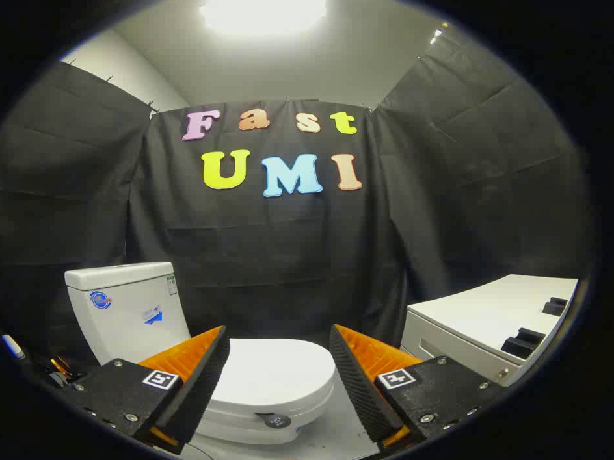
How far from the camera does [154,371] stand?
57 millimetres

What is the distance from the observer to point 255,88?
7.462 feet

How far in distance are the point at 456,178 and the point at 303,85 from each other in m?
2.546

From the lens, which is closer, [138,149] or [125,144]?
[125,144]

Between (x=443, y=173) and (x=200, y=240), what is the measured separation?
1.311 m

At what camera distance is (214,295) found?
100.7 centimetres

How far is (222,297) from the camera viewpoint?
3.326 feet

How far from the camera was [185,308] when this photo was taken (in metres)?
0.954

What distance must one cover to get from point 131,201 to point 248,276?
0.874 m

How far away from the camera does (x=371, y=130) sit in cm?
136.9

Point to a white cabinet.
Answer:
[487,322]

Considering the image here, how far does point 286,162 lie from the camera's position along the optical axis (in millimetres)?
1274

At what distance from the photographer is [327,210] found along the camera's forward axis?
1.218m

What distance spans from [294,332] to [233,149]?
1362 mm

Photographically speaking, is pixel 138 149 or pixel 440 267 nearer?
pixel 440 267

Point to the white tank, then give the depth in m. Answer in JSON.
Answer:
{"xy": [125, 308], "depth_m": 0.286}

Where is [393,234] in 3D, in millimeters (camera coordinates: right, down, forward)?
(498, 23, 1161)

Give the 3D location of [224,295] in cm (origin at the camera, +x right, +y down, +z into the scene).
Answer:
(-43.1, 40.1, 101.8)

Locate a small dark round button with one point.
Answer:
(276, 421)
